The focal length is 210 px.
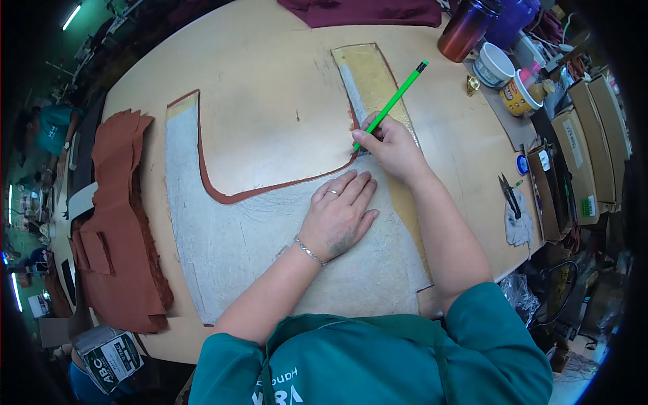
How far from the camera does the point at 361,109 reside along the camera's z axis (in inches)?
12.31

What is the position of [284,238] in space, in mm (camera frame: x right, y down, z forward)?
(-58, 49, 315)

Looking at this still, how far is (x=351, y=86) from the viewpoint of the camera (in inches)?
12.37

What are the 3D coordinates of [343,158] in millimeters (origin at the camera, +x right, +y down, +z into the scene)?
(34, -74, 314)

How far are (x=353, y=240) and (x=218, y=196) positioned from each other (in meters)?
0.23

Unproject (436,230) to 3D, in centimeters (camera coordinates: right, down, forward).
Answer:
(14.7, 3.1, 23.8)

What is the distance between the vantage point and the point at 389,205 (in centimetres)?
30.8

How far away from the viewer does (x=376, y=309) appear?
0.30 m

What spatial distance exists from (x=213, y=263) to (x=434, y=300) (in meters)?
0.39

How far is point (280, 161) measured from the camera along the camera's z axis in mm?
319

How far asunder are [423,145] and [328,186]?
0.18 m

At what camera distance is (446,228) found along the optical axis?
22.6 cm

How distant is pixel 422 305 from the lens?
0.30 meters

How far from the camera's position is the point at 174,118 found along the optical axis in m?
0.33

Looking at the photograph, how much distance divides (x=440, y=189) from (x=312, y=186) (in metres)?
0.18

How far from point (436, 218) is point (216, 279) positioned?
0.35 meters

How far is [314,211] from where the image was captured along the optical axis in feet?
0.93

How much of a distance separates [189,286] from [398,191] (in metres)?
0.41
